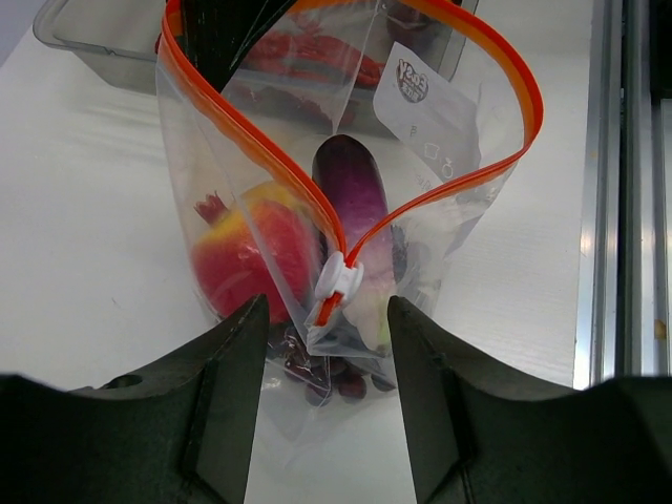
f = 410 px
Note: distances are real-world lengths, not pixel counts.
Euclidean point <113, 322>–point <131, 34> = 36 cm
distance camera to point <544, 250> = 34 cm
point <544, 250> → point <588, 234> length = 4 cm
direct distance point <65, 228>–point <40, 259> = 4 cm
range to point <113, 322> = 37 cm
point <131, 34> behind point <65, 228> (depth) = 8 cm
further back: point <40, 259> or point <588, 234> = point <40, 259>
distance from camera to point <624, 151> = 37 cm
